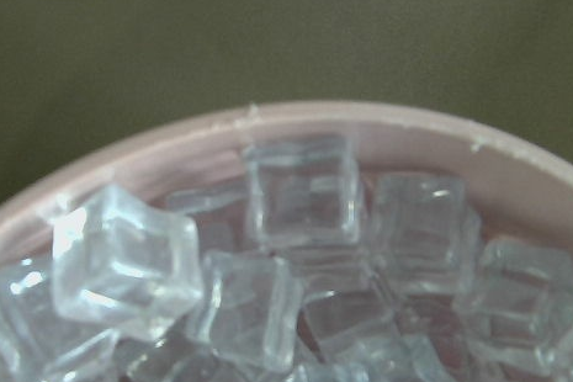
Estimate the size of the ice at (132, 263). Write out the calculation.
Physical size ≈ 3.1 cm
Opposite edges: (53, 239), (201, 285)
Size in the image = √((201 - 53)² + (285 - 239)²) = 155 px
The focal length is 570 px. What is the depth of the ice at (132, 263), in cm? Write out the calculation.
Depth = focal length × physical size / size in the image = 570 × 3.1 / 155 = 11.4 cm
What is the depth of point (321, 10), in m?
0.201
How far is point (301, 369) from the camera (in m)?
0.141
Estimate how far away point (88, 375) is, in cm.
13.3
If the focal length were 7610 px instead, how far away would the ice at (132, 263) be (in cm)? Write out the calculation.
Depth = focal length × physical size / size in the image = 7610 × 3.1 / 155 = 152.2 cm
